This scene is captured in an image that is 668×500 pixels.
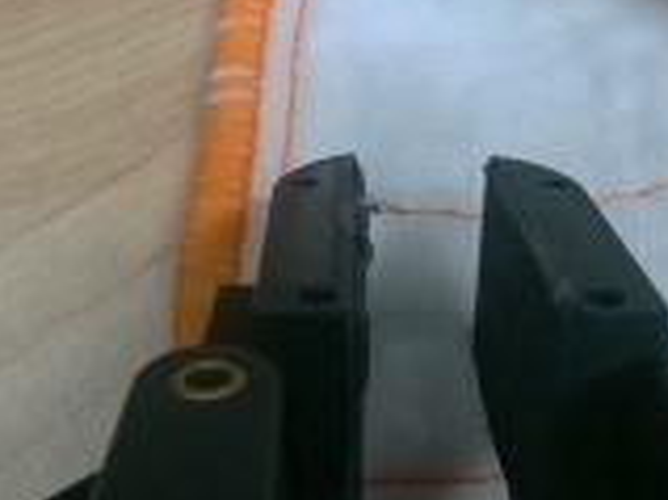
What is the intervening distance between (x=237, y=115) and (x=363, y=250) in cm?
4.0

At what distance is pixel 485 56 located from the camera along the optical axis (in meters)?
0.13

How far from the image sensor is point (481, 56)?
0.13 metres

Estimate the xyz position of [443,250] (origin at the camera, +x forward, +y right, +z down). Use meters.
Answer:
(0.103, 0.012, 0.000)

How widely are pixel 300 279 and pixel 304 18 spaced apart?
2.48 inches

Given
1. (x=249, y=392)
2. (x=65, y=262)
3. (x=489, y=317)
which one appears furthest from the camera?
(x=65, y=262)

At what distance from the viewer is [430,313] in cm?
10.0

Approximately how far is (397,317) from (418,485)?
1.8 cm

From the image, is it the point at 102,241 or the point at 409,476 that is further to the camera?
the point at 102,241

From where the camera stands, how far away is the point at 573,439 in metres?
0.07

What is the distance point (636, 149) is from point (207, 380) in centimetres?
7.6

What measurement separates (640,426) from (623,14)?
0.257 ft

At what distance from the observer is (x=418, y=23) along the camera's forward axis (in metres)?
0.13

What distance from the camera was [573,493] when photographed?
0.08 m

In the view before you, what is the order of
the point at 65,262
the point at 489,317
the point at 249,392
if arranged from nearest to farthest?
the point at 249,392
the point at 489,317
the point at 65,262

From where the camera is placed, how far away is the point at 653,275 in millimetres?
110

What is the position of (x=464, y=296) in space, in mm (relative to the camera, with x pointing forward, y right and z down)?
(101, 14, 5)

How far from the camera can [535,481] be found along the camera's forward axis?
0.08m

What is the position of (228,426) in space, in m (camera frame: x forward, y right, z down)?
(0.066, -0.007, 0.013)

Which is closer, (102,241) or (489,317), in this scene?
(489,317)

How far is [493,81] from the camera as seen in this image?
12.6 centimetres

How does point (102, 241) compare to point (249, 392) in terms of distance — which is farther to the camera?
point (102, 241)
